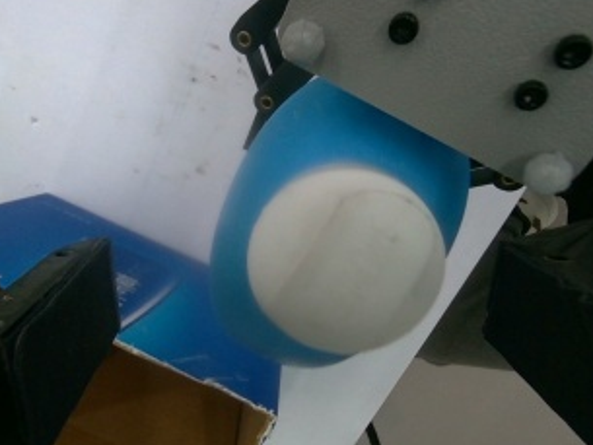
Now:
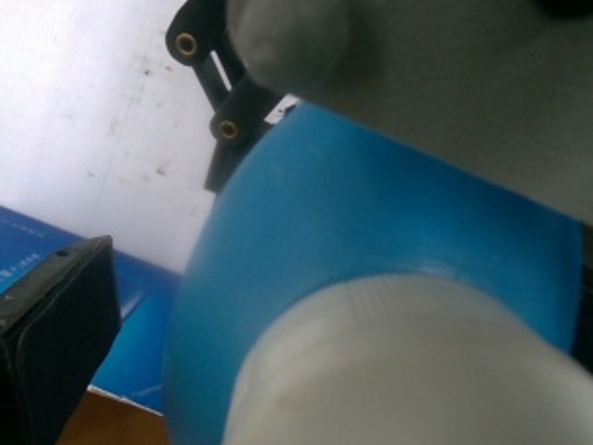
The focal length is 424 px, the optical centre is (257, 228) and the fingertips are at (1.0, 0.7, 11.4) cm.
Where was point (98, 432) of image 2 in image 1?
[123, 407]
